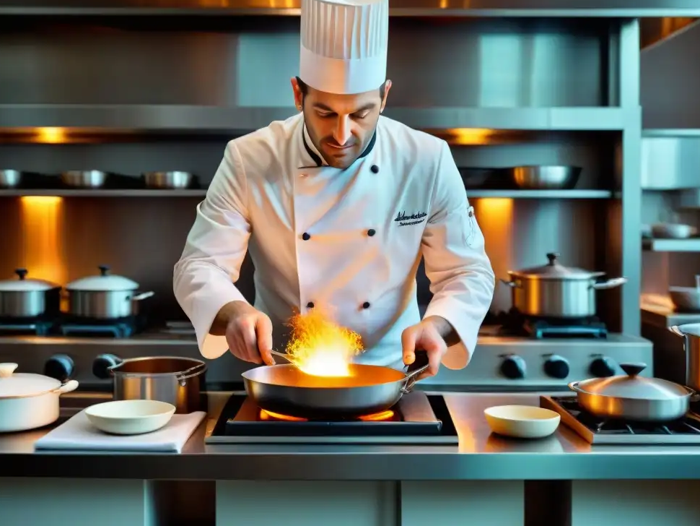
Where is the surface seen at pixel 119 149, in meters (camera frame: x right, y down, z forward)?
(-1.10, -0.54, 3.48)

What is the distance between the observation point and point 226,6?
10.2ft

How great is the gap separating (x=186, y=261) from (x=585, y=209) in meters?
2.15

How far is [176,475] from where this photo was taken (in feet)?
4.72

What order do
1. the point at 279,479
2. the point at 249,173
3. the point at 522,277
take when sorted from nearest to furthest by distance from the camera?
the point at 279,479, the point at 249,173, the point at 522,277

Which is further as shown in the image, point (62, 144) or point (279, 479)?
point (62, 144)

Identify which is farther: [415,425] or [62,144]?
[62,144]

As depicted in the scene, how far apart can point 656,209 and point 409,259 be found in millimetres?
1858

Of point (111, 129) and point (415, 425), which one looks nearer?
point (415, 425)

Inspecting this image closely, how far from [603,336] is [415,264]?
118cm

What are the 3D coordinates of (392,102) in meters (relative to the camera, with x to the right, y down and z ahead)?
(0.20, -0.76, 3.47)

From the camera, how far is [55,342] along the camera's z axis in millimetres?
2983

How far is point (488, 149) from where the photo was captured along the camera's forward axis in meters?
3.49

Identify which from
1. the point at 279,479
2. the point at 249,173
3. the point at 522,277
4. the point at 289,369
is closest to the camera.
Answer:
the point at 279,479

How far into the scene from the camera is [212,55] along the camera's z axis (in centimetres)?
342

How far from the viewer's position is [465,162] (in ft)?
11.4

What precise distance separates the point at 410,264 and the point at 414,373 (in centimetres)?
79

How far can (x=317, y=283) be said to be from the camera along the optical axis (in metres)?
2.29

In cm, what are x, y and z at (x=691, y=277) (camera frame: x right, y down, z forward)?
(171, 7, 366)

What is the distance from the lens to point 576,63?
3.44 meters

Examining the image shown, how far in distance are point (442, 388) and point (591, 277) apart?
77cm

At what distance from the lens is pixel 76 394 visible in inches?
111

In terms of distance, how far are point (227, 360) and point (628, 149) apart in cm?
194
